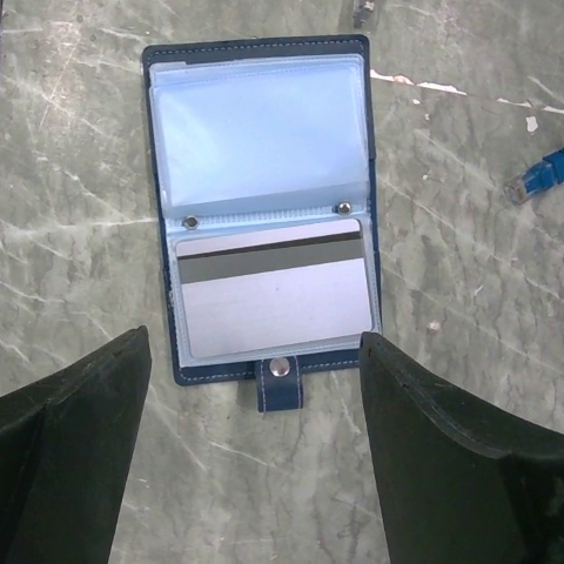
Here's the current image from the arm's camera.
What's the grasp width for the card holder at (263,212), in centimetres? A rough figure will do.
Around 10 cm across.
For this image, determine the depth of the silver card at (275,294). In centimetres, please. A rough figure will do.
Maybe 24 cm.
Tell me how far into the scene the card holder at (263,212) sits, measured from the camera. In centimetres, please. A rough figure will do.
Close to 23 cm.
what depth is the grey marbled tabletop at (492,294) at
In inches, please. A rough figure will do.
The grey marbled tabletop at (492,294) sits about 10 in away.
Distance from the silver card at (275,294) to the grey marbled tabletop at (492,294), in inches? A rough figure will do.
The distance is about 4 in.
